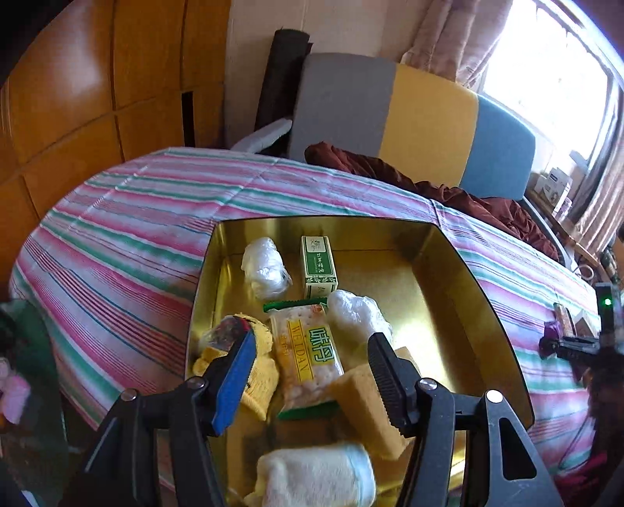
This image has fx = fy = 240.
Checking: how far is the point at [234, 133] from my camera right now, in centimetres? 119.7
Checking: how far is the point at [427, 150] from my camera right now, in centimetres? 80.0
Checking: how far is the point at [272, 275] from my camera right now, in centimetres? 22.5
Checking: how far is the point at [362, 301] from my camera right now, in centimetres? 20.5
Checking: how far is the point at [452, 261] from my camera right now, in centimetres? 25.5
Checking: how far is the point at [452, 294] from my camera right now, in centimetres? 25.6
